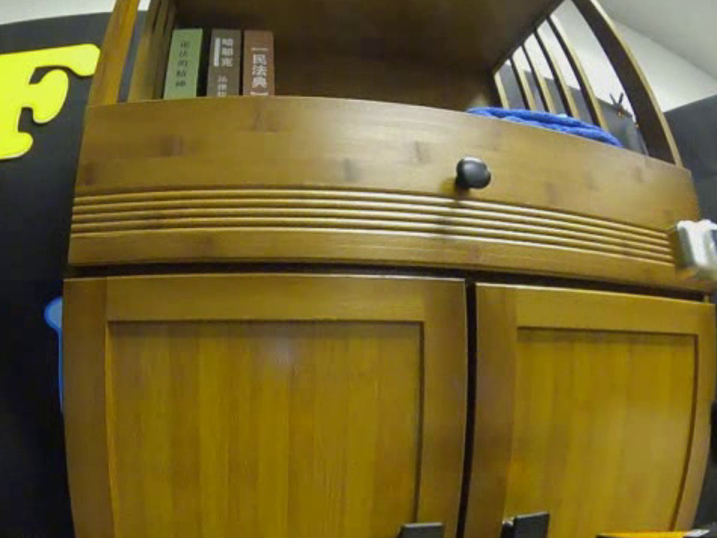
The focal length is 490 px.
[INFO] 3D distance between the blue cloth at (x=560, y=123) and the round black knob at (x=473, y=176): 24 cm
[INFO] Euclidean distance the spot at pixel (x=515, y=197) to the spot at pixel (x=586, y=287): 10 cm
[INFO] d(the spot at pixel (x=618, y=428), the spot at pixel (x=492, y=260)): 19 cm
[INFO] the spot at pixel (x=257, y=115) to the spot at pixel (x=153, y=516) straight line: 34 cm
